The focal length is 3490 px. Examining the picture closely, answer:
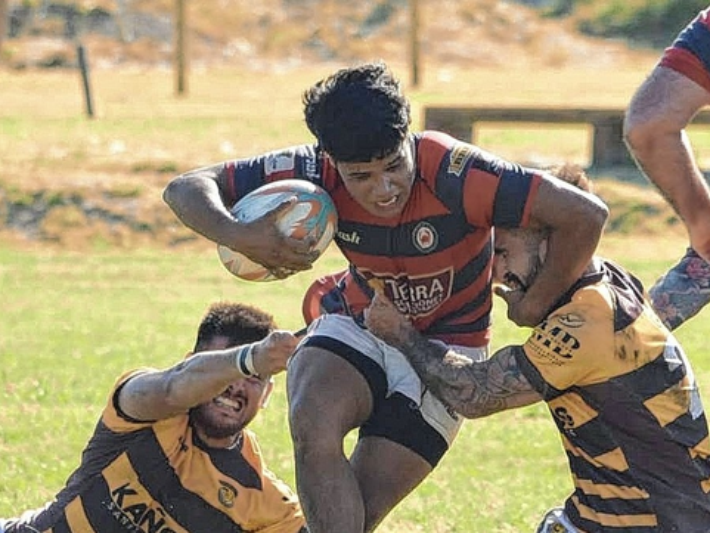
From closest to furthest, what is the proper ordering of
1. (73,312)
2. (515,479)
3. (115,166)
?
(515,479) → (73,312) → (115,166)

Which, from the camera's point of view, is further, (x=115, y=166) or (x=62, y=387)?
(x=115, y=166)

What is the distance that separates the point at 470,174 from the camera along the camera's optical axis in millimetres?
11124

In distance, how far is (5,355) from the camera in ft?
77.1

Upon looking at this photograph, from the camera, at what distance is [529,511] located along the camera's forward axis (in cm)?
1503

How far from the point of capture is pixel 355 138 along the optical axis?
10578mm

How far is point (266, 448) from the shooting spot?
17579 mm

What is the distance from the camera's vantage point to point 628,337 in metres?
10.3

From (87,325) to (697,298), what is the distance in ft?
49.4

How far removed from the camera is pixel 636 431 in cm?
1033

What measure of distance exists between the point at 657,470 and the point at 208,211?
171cm

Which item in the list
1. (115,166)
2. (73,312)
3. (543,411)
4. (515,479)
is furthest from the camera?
(115,166)

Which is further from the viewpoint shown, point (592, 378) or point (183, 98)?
point (183, 98)

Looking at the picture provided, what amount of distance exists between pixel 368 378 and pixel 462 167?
0.78 metres

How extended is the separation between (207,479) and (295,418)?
78 cm

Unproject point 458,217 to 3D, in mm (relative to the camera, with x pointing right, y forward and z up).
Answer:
(335, 11320, 158)

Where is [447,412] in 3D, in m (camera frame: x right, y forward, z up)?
(0.31, 11.54, -0.48)

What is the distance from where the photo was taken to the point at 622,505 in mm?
10429

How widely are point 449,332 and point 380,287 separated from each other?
1.01 feet

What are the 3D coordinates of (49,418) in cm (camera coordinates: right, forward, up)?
(-166, 1897, -83)

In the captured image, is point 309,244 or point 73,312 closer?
point 309,244

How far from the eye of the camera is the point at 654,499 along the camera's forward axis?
10.4 m

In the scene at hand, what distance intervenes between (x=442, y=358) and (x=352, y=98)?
95cm
